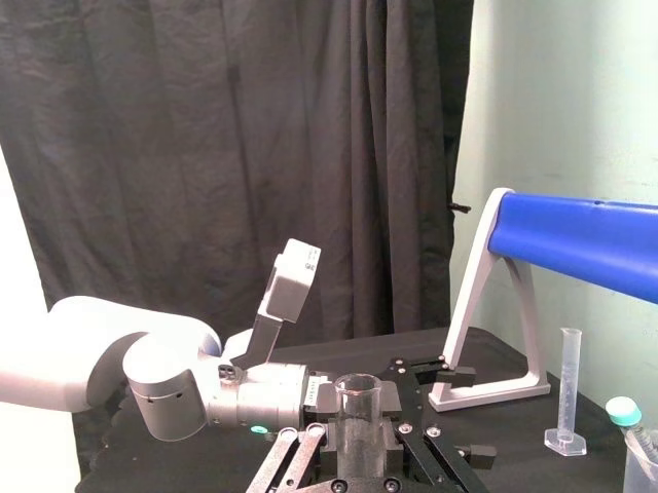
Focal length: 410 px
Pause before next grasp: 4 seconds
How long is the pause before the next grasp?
The pause is 4 seconds.
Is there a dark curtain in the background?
Yes, a dark curtain hangs across the back.
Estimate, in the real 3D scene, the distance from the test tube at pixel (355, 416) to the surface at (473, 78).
About 1.263 metres
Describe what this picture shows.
A white robot arm and a black gripper are around a clear glass container on a dark table, with a blue roll on a white stand, a clear graduated cylinder and a teal-capped item to the right, and a dark curtain behind.
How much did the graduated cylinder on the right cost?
The photo doesn't show what the cylinder cost, so I can't tell.
